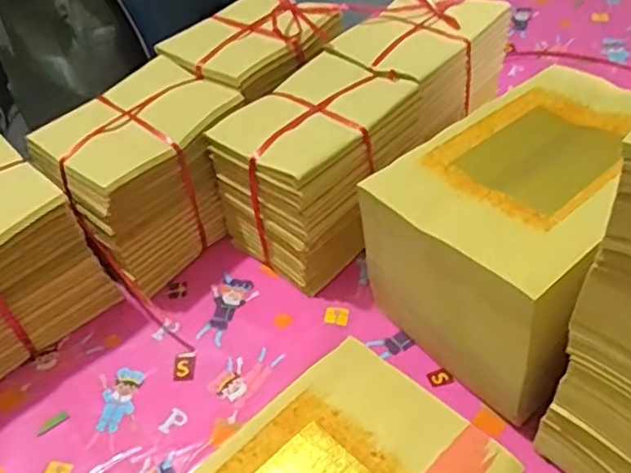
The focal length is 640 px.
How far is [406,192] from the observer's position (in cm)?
45.7

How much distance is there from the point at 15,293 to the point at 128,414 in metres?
0.135

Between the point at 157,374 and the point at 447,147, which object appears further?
the point at 157,374

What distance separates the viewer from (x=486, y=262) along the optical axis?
1.324 feet

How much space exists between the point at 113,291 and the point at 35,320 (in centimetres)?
7.4

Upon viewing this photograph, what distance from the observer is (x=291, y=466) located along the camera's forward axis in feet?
1.410

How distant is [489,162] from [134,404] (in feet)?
1.127

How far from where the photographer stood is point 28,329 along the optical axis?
0.547 metres

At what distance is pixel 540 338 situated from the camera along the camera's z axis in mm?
401

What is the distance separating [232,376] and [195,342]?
0.165 feet

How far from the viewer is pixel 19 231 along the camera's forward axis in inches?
19.55

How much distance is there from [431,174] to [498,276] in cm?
10.3

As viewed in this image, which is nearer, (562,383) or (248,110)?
(562,383)

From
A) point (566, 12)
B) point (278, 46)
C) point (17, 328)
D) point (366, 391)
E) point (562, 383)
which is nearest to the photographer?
point (562, 383)

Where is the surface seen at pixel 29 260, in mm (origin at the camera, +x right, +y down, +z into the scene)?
(-228, 19, 513)

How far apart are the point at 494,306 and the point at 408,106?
0.738ft

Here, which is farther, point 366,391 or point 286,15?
point 286,15

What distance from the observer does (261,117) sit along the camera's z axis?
1.921 feet

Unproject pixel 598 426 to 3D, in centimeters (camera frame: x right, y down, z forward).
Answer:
(17.8, 12.0, 40.3)

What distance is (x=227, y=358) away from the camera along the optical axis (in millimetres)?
554

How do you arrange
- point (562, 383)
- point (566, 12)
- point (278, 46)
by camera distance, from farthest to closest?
point (566, 12)
point (278, 46)
point (562, 383)

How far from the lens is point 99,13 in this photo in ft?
4.006

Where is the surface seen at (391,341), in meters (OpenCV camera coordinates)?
(0.065, 0.090, 0.552)
